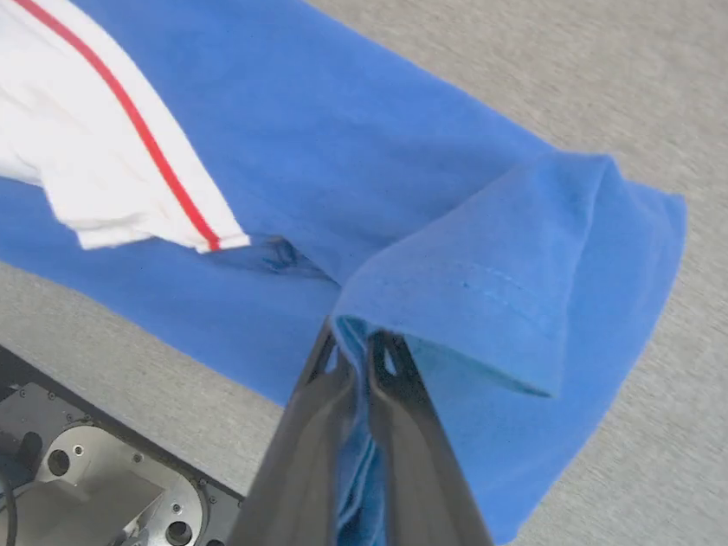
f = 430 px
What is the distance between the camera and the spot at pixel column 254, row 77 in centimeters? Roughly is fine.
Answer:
18 cm
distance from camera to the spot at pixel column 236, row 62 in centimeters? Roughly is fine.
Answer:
18 cm
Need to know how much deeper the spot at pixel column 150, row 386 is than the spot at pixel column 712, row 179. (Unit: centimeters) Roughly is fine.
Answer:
3 cm
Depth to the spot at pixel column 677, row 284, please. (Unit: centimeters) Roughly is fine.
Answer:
17 cm
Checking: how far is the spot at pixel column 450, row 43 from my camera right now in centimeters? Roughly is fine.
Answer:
17 cm
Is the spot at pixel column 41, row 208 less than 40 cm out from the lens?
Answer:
Yes
